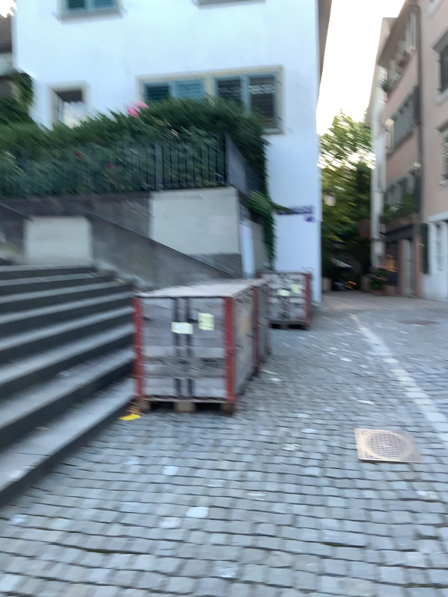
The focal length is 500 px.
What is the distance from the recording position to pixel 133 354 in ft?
13.0

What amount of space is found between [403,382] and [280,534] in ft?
8.82

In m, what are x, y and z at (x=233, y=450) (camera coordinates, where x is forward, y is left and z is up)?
(3.14, -0.07, -1.00)

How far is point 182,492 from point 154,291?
1771 millimetres

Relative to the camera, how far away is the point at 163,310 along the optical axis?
3.87 meters

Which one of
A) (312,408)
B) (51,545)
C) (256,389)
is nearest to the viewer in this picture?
(51,545)

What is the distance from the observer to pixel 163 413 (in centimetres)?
389

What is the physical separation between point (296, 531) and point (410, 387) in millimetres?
2521

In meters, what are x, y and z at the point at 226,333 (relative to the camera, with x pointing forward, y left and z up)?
(3.80, -0.03, -0.32)

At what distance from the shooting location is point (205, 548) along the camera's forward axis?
83.7 inches

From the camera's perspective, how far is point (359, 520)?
7.70ft

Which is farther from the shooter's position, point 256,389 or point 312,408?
point 256,389

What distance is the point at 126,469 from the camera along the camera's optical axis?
2883mm

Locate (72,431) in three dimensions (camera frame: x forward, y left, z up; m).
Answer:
(3.25, 0.99, -0.92)

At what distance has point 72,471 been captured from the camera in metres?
2.86

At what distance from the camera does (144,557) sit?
6.77ft

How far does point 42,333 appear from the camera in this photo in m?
4.64

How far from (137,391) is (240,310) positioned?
1054 mm

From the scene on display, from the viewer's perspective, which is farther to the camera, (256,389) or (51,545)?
(256,389)

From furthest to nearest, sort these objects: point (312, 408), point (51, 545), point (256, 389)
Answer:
1. point (256, 389)
2. point (312, 408)
3. point (51, 545)

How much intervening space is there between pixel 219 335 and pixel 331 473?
1.37 meters

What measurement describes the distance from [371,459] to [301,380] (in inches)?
68.2
